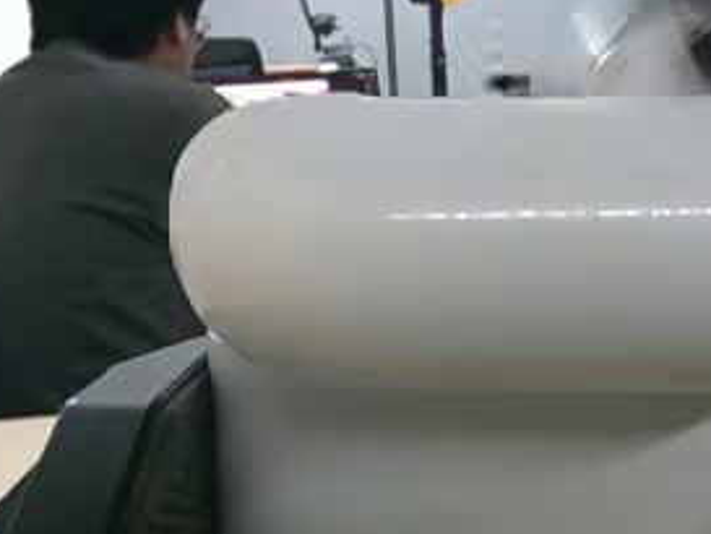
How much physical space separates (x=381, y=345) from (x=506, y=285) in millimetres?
10

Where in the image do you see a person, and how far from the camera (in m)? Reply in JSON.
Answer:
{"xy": [82, 201], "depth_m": 0.917}

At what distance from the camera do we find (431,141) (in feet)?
0.261

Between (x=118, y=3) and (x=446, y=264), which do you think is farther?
(x=118, y=3)

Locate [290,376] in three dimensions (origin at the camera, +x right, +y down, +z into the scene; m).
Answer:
(-0.005, 0.009, 0.082)

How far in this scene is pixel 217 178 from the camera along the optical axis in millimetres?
80

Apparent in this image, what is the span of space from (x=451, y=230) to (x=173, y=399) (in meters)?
0.027

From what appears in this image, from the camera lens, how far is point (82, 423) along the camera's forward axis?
8.0 cm

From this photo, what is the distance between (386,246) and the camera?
2.91 inches

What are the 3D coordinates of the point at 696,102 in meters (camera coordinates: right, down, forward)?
(0.027, -0.013, 0.082)

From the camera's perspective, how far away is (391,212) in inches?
2.95

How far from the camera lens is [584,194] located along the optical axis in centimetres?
7.4

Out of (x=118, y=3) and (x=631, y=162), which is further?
(x=118, y=3)

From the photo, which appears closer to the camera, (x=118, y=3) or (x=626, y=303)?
(x=626, y=303)

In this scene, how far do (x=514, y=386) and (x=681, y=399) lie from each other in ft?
0.047

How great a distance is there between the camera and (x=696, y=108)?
0.080 m

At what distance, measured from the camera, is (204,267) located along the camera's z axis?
7.9 centimetres

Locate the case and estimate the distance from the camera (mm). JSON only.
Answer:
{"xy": [498, 368], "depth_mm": 76}
